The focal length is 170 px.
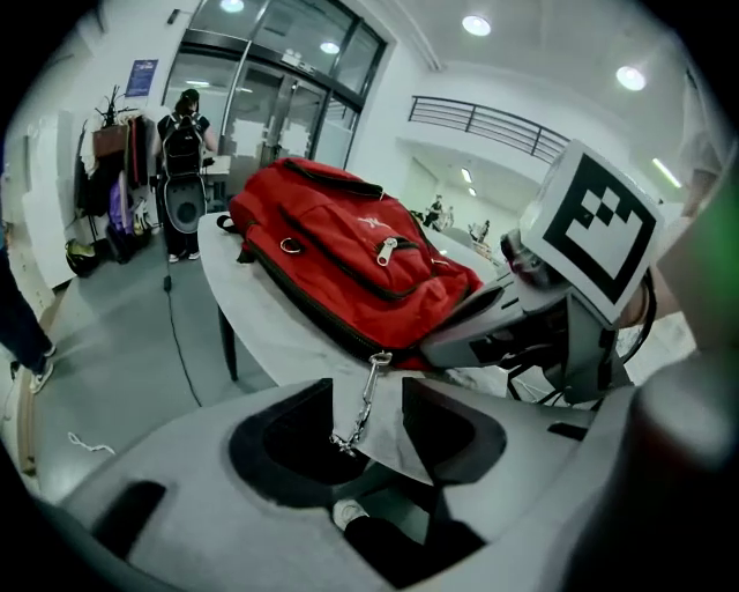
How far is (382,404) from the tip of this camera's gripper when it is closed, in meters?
0.031

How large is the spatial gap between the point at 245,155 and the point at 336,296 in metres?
3.319

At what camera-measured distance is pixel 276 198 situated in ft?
0.693

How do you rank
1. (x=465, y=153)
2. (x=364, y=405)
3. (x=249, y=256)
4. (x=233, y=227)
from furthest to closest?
1. (x=465, y=153)
2. (x=233, y=227)
3. (x=249, y=256)
4. (x=364, y=405)

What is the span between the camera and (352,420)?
0.106 m

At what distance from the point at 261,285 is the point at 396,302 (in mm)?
154

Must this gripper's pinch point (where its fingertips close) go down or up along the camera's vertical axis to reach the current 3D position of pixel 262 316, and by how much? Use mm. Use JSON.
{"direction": "up", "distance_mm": 34}

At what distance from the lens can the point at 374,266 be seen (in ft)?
0.638

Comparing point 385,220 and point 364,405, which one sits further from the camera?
point 385,220

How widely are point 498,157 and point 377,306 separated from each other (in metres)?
4.688

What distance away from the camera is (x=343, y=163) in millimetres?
3389

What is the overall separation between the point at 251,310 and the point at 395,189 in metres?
5.785

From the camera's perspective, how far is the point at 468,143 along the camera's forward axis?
9.334 feet

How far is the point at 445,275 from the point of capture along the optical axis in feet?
1.043

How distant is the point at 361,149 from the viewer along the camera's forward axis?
3114 millimetres

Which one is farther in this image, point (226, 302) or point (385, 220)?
point (385, 220)

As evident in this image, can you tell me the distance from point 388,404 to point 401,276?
5.56 inches

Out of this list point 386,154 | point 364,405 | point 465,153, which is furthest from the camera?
point 386,154

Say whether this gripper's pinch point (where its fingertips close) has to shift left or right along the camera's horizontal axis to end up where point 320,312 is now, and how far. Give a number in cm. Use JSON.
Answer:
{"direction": "left", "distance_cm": 5.1}

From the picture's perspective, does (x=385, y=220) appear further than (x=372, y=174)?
No

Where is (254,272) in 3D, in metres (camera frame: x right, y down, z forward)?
(-0.144, -0.029, 0.193)

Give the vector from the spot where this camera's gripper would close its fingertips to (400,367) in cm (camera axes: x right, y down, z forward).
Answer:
(1.9, 1.1, 4.1)

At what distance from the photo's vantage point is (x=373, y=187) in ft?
0.977

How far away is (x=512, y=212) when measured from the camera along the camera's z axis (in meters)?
4.532

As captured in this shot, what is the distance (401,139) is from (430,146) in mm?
785

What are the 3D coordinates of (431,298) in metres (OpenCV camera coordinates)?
(0.075, 0.004, 0.209)

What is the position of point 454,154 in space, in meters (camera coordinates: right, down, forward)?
(2.021, -3.404, 3.286)
